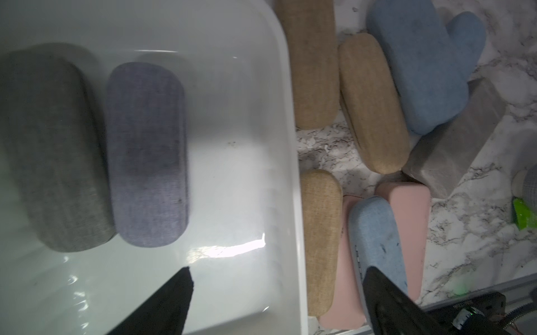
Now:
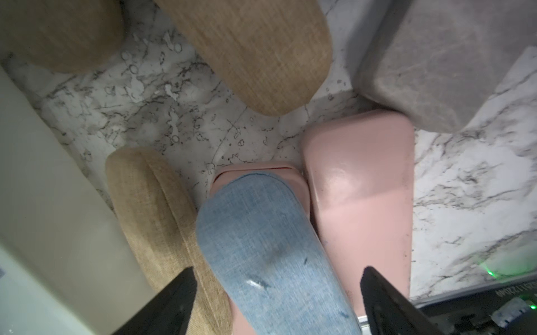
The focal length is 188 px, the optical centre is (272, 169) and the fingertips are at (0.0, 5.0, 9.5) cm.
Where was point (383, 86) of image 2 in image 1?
[424, 173]
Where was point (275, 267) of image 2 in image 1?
[389, 243]
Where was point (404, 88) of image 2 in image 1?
[431, 176]
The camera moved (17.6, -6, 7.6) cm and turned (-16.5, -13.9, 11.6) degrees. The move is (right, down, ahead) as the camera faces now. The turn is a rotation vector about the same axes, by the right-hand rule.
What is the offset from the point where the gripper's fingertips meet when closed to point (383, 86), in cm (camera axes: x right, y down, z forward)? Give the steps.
In image 1: (424, 173)
Lens distortion: small
Without the rotation = (424, 173) rotated by (16.5, 13.9, -11.6) degrees = (527, 61)
Shift in x = 527 − 383 = 144 px
Pixels from centre = 527 − 272 = 255 px
Depth = (focal length × move right − pixels from centre × move ahead) ÷ shift = (188 × 17.6 − 255 × 7.6) ÷ 144 = (3308.8 − 1938) ÷ 144 = 1370.8 ÷ 144 = 9.5 cm
Right of the camera ≈ 5.6 cm
Down from the camera ≈ -4.0 cm
From the fingertips = (right, down, depth) − fingertips = (5.6, -4.0, 9.5) − (0.0, 5.0, 9.5) = (5.6, -9.0, 0.0) cm
Between the fingers? no
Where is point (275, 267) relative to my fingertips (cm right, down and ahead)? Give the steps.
In image 1: (389, 243)
Lens distortion: small
Without the rotation = (389, 243) rotated by (16.5, 13.9, -11.6) degrees = (465, 161)
Shift in x = 465 − 275 = 190 px
Pixels from centre = 465 − 272 = 193 px
Depth = (focal length × move right − pixels from centre × move ahead) ÷ shift = (188 × 17.6 − 193 × 7.6) ÷ 190 = (3308.8 − 1466.8) ÷ 190 = 1842 ÷ 190 = 9.7 cm
Right of the camera ≈ 0.1 cm
Down from the camera ≈ 4.7 cm
From the fingertips = (right, down, depth) − fingertips = (0.1, 4.7, 9.7) − (0.0, 5.0, 9.5) = (0.1, -0.3, 0.2) cm
Between the fingers? yes
